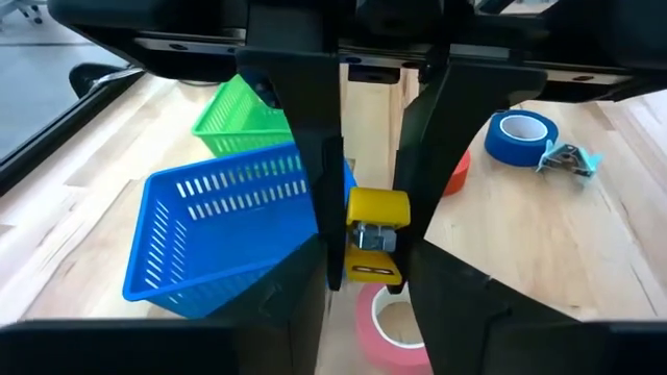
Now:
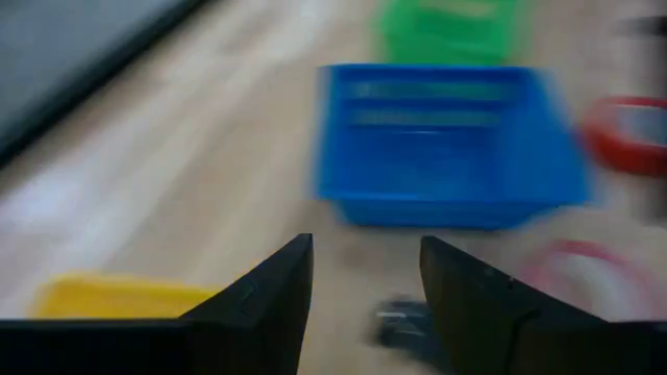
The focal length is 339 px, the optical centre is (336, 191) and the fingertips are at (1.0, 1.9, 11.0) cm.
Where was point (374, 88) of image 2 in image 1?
[194, 185]
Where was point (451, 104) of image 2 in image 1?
[268, 181]
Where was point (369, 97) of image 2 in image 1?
[193, 194]
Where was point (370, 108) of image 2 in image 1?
[202, 203]
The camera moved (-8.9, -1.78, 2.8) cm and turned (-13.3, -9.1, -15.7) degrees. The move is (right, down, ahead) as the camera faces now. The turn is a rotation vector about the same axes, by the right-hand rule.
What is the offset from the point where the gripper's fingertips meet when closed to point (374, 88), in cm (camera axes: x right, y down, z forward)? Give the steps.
Same point in image 1: (194, 185)
Lens distortion: small
With the camera's turn undone = (194, 185) rotated by (13.3, 9.1, 15.7) degrees = (266, 76)
Shift in x = 266 - 374 = -108 px
Pixels from centre = 266 - 336 = -70 px
Depth = (focal length * move right - pixels from centre * move ahead) / shift = (339 * (-8.9) - (-70) * 2.8) / (-108) = (-3017.1 - (-196)) / (-108) = -2821.1 / (-108) = 26.1 cm
Right of the camera = (x - centre x) * depth / focal length = (374 - 336) * 26.1 / 339 = 2.9 cm
Down from the camera = (y - centre y) * depth / focal length = (88 - 191) * 26.1 / 339 = -7.9 cm
From the fingertips = (right, down, depth) - fingertips = (2.9, -7.9, 26.1) - (1.0, 1.9, 11.0) = (1.9, -9.8, 15.1) cm
Would closing now pinch that exact spot? no
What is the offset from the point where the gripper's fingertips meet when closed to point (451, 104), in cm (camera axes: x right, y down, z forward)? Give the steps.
Same point in image 1: (268, 181)
Lens distortion: small
With the camera's turn undone = (268, 181) rotated by (13.3, 9.1, 15.7) degrees = (337, 91)
Shift in x = 337 - 451 = -114 px
Pixels from centre = 337 - 336 = 1 px
Depth = (focal length * move right - pixels from centre * move ahead) / shift = (339 * (-8.9) - 1 * 2.8) / (-114) = (-3017.1 - 2.8) / (-114) = -3019.9 / (-114) = 26.5 cm
Right of the camera = (x - centre x) * depth / focal length = (451 - 336) * 26.5 / 339 = 9.0 cm
Down from the camera = (y - centre y) * depth / focal length = (104 - 191) * 26.5 / 339 = -6.8 cm
From the fingertips = (right, down, depth) - fingertips = (9.0, -6.8, 26.5) - (1.0, 1.9, 11.0) = (8.0, -8.7, 15.5) cm
Would closing now pinch that exact spot? no
